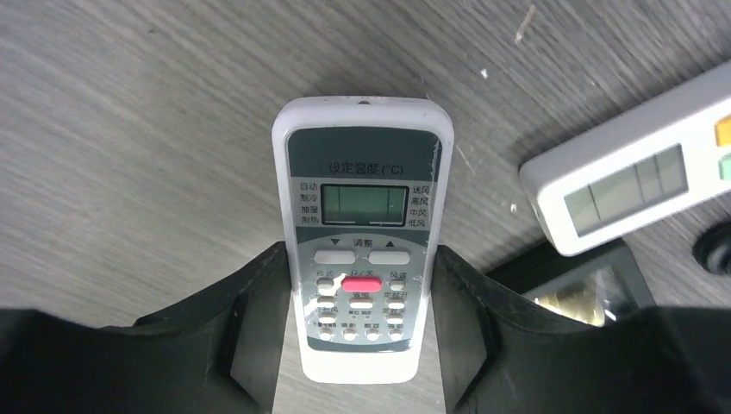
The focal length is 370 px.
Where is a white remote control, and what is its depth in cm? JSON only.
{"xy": [364, 146], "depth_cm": 10.7}
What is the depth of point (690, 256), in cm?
16.4
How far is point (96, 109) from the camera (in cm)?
12.6
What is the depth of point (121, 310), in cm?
17.6
